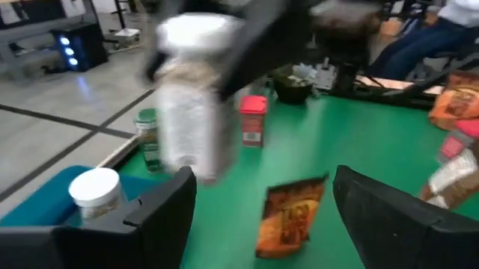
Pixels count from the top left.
- For a narrow frame that holds only half the photo, left or right, which half should go in so the small green-lidded jar at column 150, row 134 is excluded?
[A] left
[B] right
- B
- Would turning the camera left reduce the error in centring the small green-lidded jar at column 150, row 134?
[A] yes
[B] no
- A
